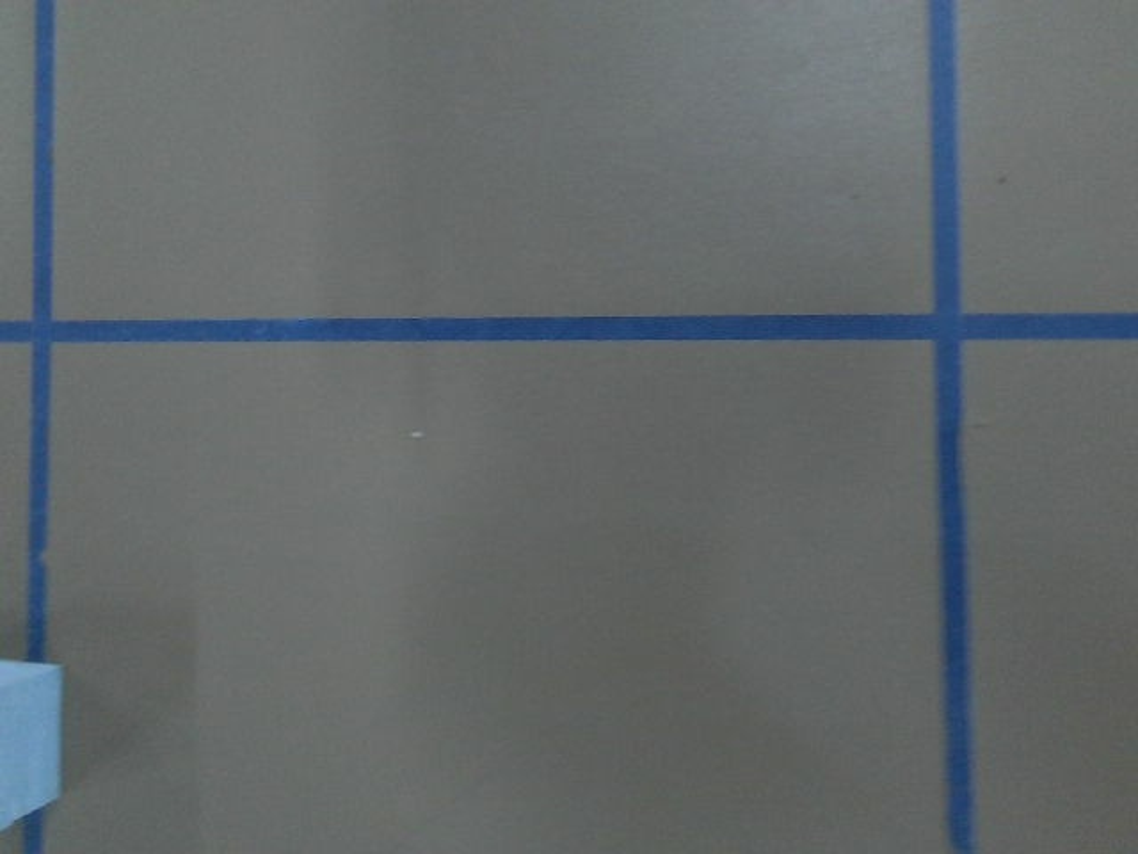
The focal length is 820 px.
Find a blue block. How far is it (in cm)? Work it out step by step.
Pixel: (29, 685)
Endpoints: (31, 664), (31, 812)
Apparent size = 812 - 664 = 148 px
Physical size ≈ 6.2 cm
Distance from the camera = focal length × physical size / apparent size = 820 × 6.2 / 148 = 34.4 cm
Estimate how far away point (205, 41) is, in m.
0.365
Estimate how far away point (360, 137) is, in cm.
35.0
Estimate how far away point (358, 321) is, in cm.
34.7
